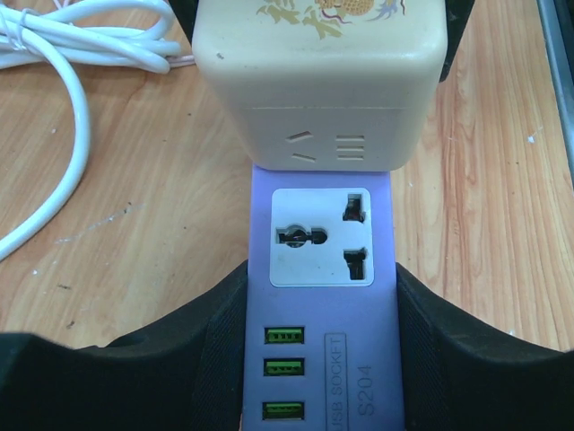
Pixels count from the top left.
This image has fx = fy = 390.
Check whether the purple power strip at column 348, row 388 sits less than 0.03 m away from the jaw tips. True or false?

false

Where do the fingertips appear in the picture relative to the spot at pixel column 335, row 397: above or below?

In the picture, the fingertips are above the spot at pixel column 335, row 397.

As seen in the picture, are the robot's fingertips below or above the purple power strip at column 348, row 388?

In the picture, the robot's fingertips are above the purple power strip at column 348, row 388.

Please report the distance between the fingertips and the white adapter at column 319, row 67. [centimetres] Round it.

It's 8 cm.

